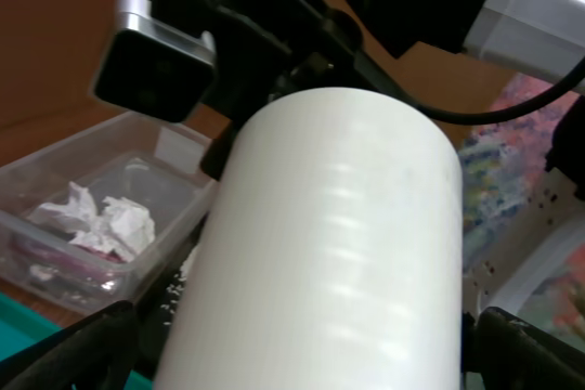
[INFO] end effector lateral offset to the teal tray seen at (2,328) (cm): left 30.9
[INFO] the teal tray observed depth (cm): 35.2
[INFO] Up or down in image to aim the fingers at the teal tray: down
